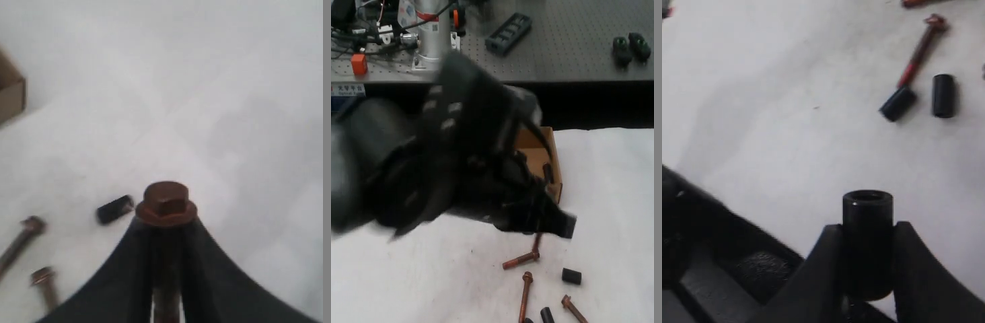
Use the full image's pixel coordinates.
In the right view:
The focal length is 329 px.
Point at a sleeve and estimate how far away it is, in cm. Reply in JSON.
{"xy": [868, 209], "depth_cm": 10.3}
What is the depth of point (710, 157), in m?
0.470
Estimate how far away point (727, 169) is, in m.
0.441
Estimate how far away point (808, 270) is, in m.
0.084
